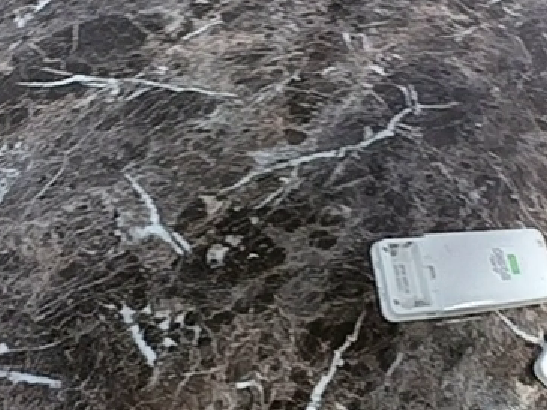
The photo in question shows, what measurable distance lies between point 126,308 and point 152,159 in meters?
0.11

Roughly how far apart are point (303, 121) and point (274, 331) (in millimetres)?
163

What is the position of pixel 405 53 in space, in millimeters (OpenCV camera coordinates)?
(122, -139, 449)

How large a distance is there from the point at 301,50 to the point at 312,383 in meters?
0.27

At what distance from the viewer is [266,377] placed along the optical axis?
0.28 meters

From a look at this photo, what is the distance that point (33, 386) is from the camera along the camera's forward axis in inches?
10.05

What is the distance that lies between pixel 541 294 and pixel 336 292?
0.485 feet

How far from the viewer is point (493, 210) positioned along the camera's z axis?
0.37 meters

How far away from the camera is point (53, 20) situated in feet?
1.31

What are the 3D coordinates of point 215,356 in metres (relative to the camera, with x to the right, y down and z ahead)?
(-0.033, 0.087, 0.285)

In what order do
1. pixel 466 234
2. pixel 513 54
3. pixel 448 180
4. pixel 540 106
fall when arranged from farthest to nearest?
1. pixel 513 54
2. pixel 540 106
3. pixel 448 180
4. pixel 466 234

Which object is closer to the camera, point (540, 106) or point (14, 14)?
point (14, 14)

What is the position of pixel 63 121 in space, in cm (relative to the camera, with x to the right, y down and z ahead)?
(-15.1, -5.9, 34.7)

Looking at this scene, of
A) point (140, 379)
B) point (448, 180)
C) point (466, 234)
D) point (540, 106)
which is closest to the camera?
point (140, 379)

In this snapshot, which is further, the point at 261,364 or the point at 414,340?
the point at 414,340

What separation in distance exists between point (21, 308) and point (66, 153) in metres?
0.11

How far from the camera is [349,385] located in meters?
0.29

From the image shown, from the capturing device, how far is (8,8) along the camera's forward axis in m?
0.40

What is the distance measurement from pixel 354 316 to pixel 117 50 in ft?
0.90

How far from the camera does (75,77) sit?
1.213 ft

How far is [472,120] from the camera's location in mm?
420

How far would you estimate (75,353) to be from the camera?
270 millimetres

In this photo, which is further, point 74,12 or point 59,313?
point 74,12
